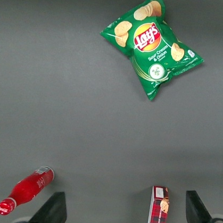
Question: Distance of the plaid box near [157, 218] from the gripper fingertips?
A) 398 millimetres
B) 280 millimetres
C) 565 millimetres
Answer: A)

